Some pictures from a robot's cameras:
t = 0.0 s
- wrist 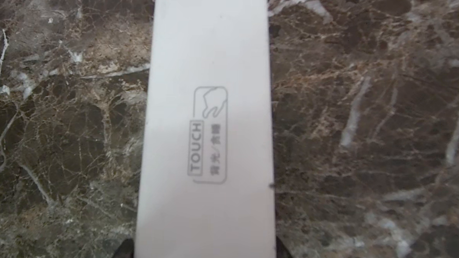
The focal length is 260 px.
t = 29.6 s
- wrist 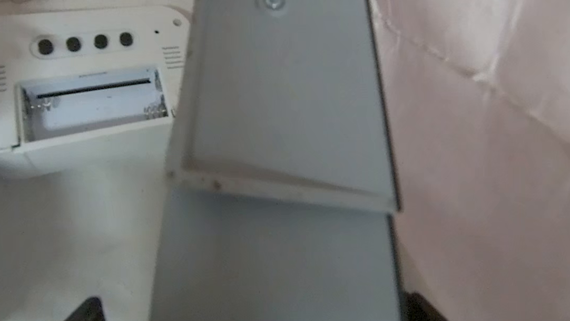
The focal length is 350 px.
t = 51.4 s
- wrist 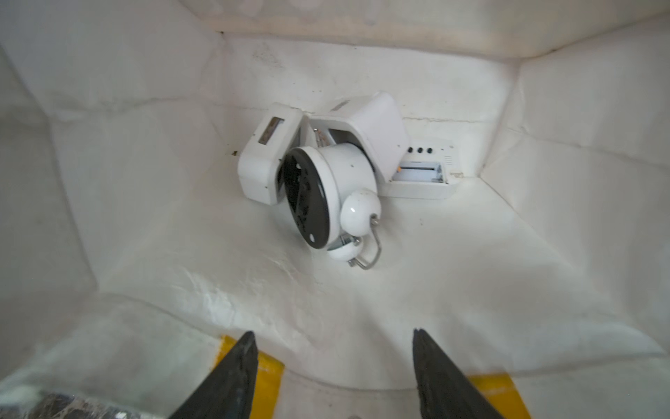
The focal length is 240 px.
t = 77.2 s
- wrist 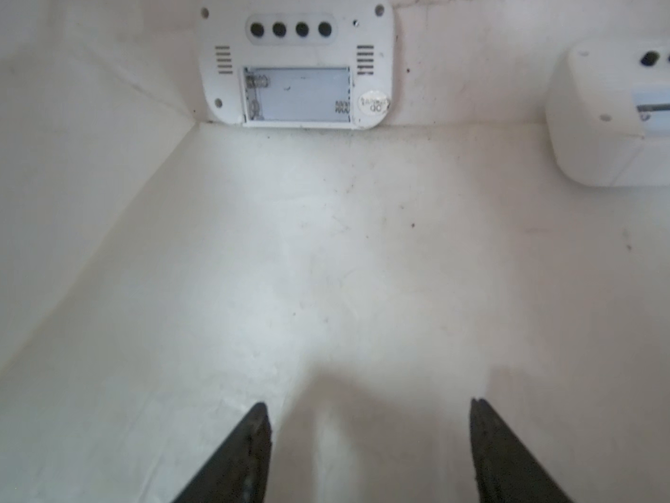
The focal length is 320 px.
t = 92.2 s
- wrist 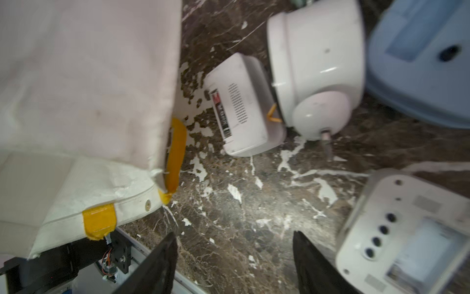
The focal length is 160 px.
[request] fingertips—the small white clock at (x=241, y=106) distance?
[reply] 11.4 cm.
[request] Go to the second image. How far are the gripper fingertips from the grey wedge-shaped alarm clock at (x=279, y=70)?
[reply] 6.3 cm.
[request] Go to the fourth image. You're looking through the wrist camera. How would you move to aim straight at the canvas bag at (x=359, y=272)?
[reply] Left by 0.4 cm / up by 1.4 cm.
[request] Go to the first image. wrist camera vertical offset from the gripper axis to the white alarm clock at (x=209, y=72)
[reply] Up by 5.5 cm.
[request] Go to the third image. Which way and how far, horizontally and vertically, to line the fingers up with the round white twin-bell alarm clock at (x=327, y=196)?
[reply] Left by 0.5 cm / up by 3.0 cm.
